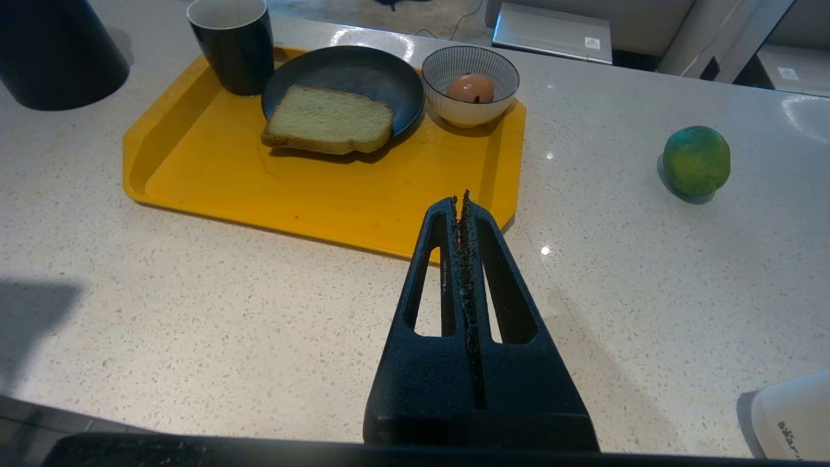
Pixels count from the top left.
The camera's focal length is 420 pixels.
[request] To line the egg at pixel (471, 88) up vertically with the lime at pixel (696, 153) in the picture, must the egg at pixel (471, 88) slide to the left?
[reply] no
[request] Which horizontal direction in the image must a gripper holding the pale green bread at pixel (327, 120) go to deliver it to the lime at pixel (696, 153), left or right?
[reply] right
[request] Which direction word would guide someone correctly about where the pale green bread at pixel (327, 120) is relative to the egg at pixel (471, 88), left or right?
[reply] left
